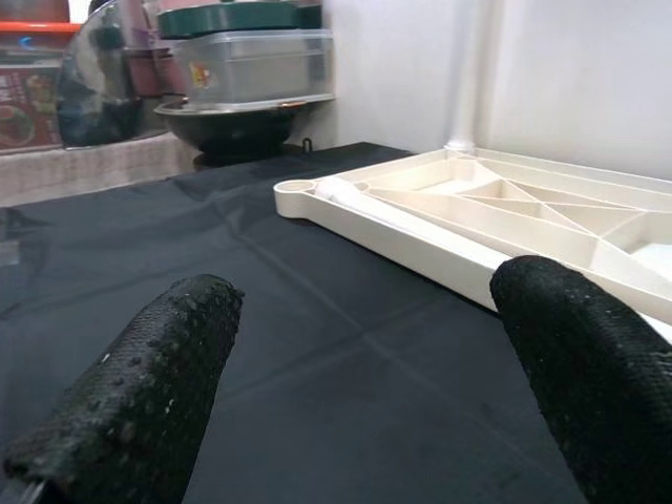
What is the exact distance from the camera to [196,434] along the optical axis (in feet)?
0.25

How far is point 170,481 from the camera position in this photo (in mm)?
67

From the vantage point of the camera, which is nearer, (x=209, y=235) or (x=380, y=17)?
(x=209, y=235)

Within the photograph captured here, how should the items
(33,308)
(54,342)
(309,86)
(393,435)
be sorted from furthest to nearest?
(309,86) > (33,308) > (54,342) > (393,435)

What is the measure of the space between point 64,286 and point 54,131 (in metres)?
0.82

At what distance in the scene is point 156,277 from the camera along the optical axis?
16.08 inches

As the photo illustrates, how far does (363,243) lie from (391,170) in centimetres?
20.5

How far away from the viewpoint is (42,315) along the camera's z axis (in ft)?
1.16

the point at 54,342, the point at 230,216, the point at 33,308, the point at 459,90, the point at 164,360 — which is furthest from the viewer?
the point at 459,90

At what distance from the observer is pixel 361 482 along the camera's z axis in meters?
0.20

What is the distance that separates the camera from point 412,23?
77.1 centimetres

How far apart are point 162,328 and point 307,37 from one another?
96.7 centimetres

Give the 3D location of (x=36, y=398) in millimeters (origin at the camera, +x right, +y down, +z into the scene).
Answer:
(-192, 95, 266)

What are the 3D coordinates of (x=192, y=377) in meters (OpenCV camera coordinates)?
(-0.026, 0.023, 0.075)

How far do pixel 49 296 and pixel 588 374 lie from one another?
43.5cm

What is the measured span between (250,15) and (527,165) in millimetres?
612

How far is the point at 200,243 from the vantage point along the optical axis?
482 millimetres

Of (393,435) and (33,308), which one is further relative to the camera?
(33,308)

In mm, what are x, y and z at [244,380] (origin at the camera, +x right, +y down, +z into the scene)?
(-62, 86, 275)

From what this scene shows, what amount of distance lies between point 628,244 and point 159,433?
47.4 centimetres

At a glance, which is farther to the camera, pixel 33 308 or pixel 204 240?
pixel 204 240

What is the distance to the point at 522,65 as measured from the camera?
64.1cm

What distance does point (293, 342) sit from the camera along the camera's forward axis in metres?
0.31
